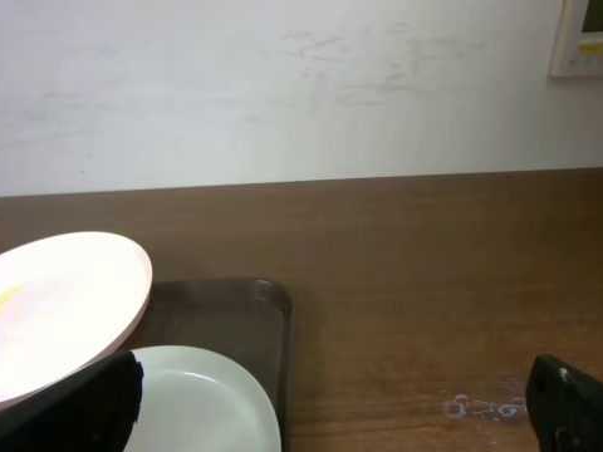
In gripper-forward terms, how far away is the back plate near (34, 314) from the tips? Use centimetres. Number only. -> 23.0
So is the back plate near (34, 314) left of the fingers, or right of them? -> left
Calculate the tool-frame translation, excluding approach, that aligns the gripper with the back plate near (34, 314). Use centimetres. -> 27.5 left, 15.9 down
